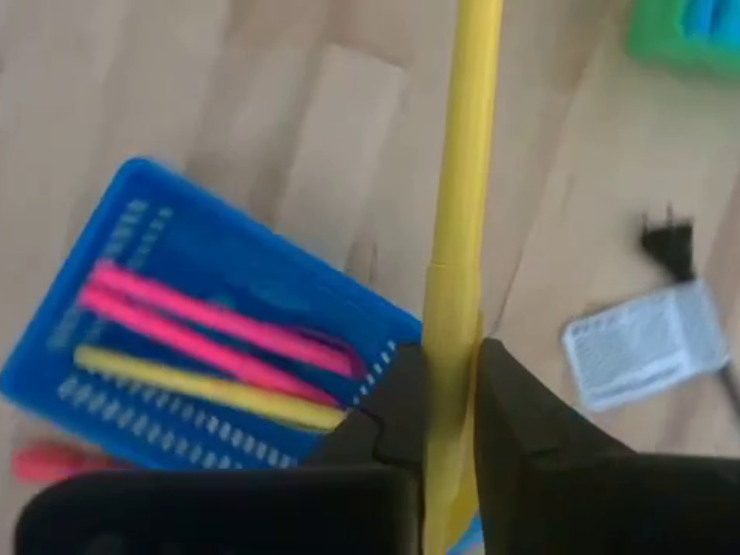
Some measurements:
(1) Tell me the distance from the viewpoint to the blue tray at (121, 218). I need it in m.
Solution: Roughly 0.212 meters.
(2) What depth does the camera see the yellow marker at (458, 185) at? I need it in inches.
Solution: I'd say 3.9 inches.
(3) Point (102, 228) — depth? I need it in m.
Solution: Close to 0.204 meters.
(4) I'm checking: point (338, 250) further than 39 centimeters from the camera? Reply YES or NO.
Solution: NO.
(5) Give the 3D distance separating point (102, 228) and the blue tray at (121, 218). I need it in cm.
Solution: Approximately 1.0 centimeters.
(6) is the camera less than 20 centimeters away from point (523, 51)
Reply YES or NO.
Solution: NO.
